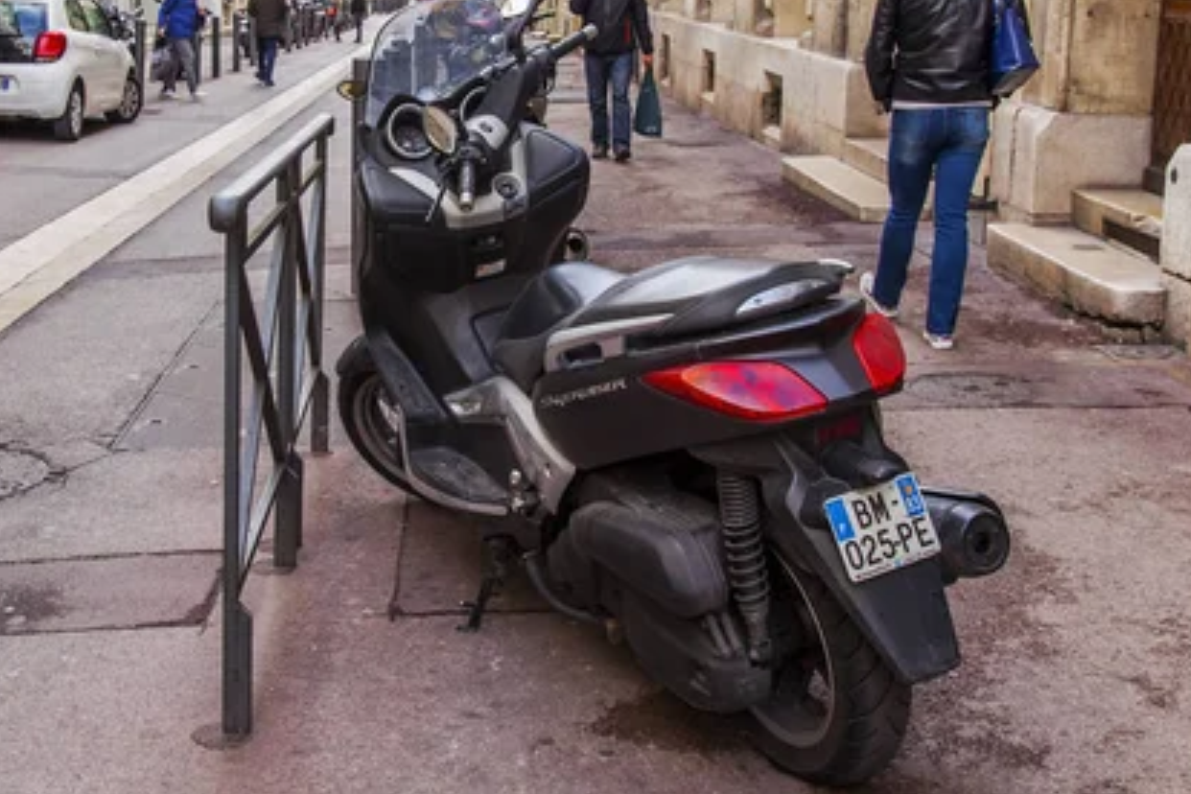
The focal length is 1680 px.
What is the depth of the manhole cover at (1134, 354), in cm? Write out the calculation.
Edge pixels: (1100, 353), (1178, 353)
Actual size ≈ 30.8 cm
Size in pixels = 1178 - 1100 = 78 px
Depth = focal length * actual size / size in pixels = 1680 * 30.8 / 78 = 663.4 cm
